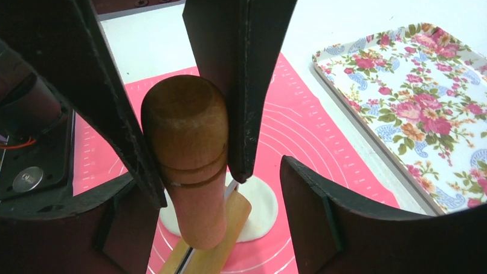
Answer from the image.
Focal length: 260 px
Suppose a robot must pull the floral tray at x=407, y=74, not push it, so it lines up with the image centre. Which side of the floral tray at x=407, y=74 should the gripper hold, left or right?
Left

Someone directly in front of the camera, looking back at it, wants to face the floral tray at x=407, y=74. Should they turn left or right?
Left

